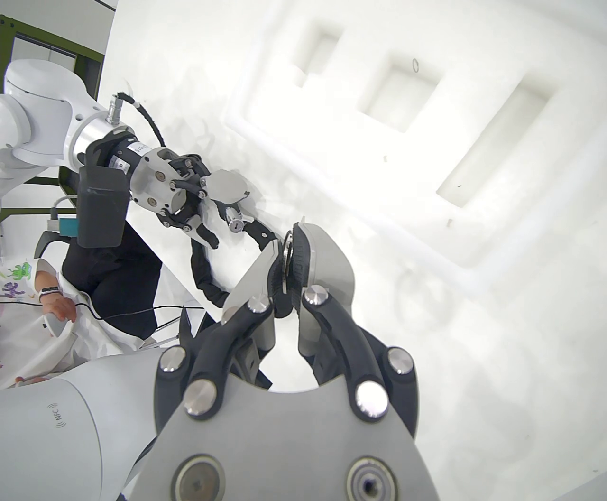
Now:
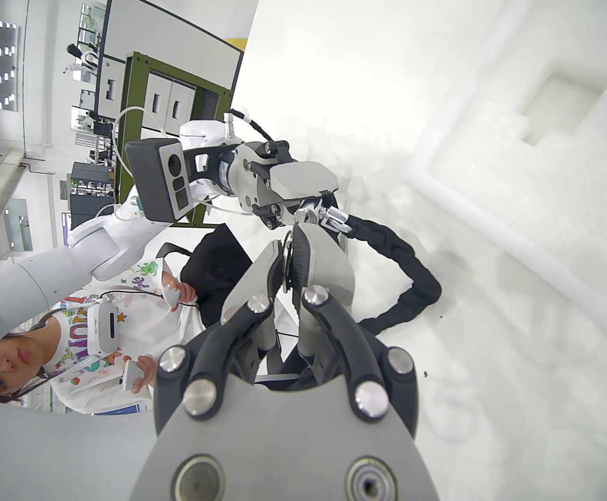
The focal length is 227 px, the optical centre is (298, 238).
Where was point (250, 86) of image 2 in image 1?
[118, 50]
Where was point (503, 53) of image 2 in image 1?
[281, 16]
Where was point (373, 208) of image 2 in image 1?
[224, 158]
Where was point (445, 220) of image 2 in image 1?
[270, 160]
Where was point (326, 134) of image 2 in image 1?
[183, 94]
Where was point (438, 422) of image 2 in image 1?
[288, 329]
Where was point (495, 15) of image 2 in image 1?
out of view
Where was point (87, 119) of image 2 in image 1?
out of view
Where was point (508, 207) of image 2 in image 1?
[290, 135]
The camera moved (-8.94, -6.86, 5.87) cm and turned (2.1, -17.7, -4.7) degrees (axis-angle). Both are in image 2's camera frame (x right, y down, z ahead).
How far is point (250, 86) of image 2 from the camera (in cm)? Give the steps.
In image 1: (118, 50)
Lens distortion: too large to triangulate
Estimated depth ≈ 47.6 cm
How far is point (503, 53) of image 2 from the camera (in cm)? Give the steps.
In image 1: (281, 16)
Lens distortion: too large to triangulate
Estimated depth ≈ 15.3 cm
